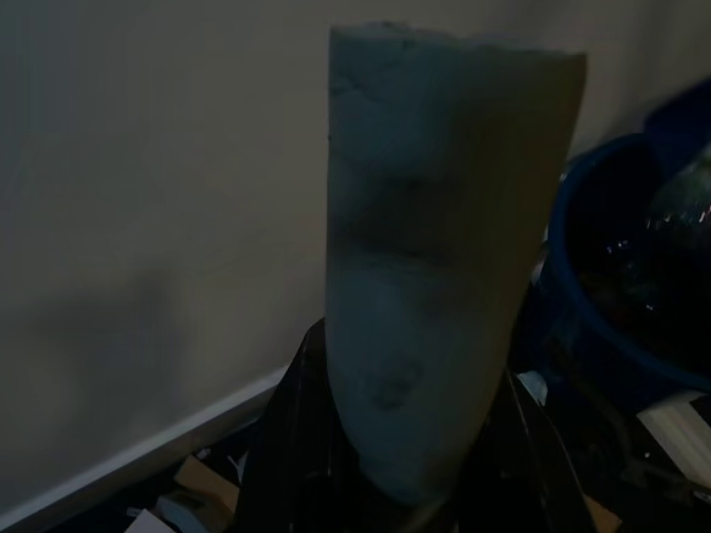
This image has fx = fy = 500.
> Need depth of the spot at pixel (188, 214) from the camera.
Options: 61 cm | 37 cm | 23 cm | 14 cm
37 cm
> Of the spot at pixel (362, 465) and the spot at pixel (162, 290), which sits deeper in the scene?
Options: the spot at pixel (362, 465) | the spot at pixel (162, 290)
the spot at pixel (162, 290)
> Is the camera closer to the spot at pixel (620, 132) than to the spot at pixel (394, 518)?
Options: No | Yes
No
